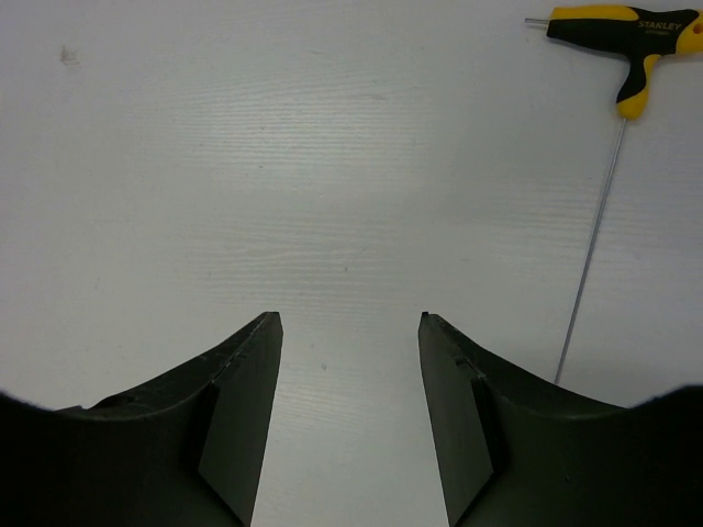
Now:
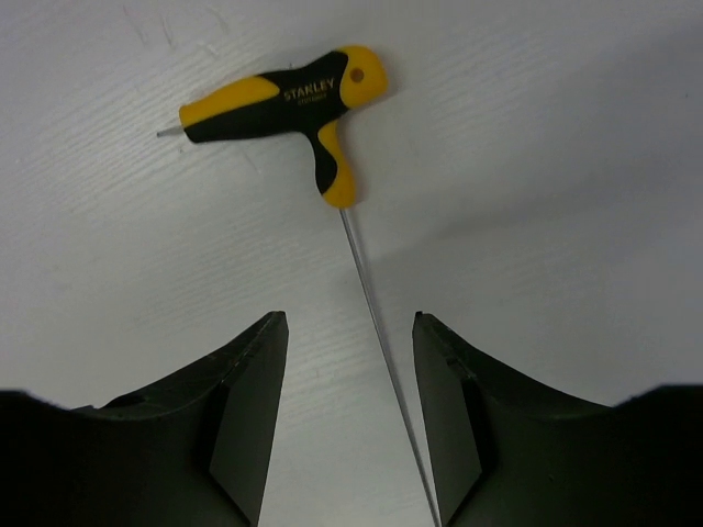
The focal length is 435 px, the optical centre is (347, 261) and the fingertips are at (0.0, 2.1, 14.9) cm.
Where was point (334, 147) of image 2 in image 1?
[648, 73]
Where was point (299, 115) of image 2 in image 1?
[635, 43]
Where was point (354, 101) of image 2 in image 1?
[684, 46]
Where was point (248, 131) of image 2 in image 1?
[591, 41]
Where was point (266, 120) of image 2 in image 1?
[611, 37]
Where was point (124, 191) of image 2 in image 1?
[467, 61]
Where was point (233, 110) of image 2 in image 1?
[596, 19]
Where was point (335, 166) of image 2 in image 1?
[644, 84]
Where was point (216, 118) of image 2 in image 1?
[580, 20]
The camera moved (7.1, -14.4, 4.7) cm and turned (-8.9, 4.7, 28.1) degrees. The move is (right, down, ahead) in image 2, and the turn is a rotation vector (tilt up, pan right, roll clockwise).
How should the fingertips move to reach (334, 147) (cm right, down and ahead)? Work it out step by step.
Same point in image 1: (648, 73)
Lens distortion: small
With the camera's turn undone = (648, 73) rotated by (8.9, -4.7, -28.1) degrees = (482, -124)
Disparity in y = -124 - 147 = -271 px
Pixels from centre = -124 - 261 = -385 px
Depth = (focal length * move down - pixels from centre * move ahead) / disparity = (435 * (-14.4) - (-385) * 4.7) / (-271) = (-6264 - (-1809.5)) / (-271) = -4454.5 / (-271) = 16.4 cm
Right of the camera = (x - centre x) * depth / focal length = (334 - 347) * 16.4 / 435 = -0.5 cm
Down from the camera = (y - centre y) * depth / focal length = (147 - 261) * 16.4 / 435 = -4.3 cm
Offset = (right, down, depth) - fingertips = (-0.5, -4.3, 16.4) - (0.0, 2.1, 14.9) = (-0.5, -6.4, 1.5) cm
Is that point where the fingertips would close? no
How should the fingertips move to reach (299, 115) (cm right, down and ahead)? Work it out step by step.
Same point in image 1: (635, 43)
Lens distortion: small
With the camera's turn undone = (635, 43) rotated by (8.9, -4.7, -28.1) degrees = (457, -151)
Disparity in y = -151 - 115 = -266 px
Pixels from centre = -151 - 261 = -412 px
Depth = (focal length * move down - pixels from centre * move ahead) / disparity = (435 * (-14.4) - (-412) * 4.7) / (-266) = (-6264 - (-1936.4)) / (-266) = -4327.6 / (-266) = 16.3 cm
Right of the camera = (x - centre x) * depth / focal length = (299 - 347) * 16.3 / 435 = -1.8 cm
Down from the camera = (y - centre y) * depth / focal length = (115 - 261) * 16.3 / 435 = -5.5 cm
Offset = (right, down, depth) - fingertips = (-1.8, -5.5, 16.3) - (0.0, 2.1, 14.9) = (-1.8, -7.6, 1.4) cm
Is that point where the fingertips would close? no
